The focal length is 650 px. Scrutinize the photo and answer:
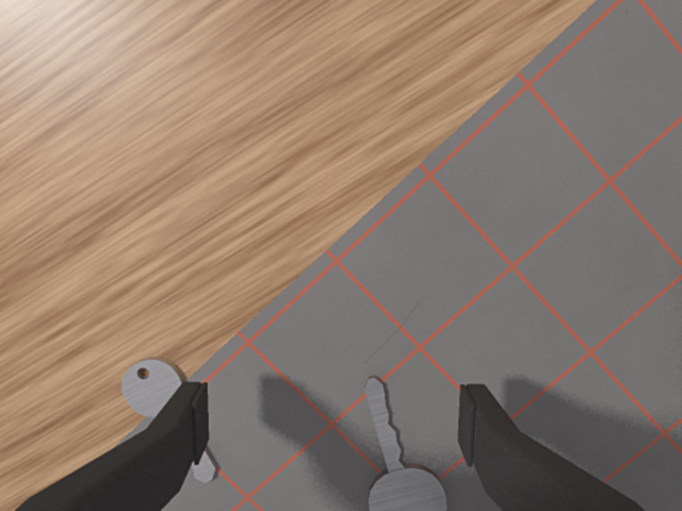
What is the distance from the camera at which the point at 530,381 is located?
211mm

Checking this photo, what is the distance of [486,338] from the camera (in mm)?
208

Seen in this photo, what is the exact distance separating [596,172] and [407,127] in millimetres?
59

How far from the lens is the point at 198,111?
0.637ft

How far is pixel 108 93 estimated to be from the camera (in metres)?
0.193

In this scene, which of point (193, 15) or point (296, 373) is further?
point (296, 373)

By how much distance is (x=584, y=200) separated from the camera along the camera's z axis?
200 millimetres

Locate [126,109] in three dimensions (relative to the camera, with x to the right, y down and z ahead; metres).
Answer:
(-0.064, -0.044, 0.194)

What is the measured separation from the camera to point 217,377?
211 millimetres

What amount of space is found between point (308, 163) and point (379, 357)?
0.217ft

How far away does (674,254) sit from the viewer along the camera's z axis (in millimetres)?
203

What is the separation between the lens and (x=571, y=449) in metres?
0.216

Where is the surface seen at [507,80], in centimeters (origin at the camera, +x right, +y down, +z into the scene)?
(5.0, -5.2, 19.3)

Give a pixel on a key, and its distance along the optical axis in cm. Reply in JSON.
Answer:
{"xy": [399, 476], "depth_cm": 21.4}

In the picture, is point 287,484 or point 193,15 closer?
point 193,15

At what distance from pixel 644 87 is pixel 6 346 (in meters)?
0.214

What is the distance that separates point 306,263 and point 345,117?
0.046 m
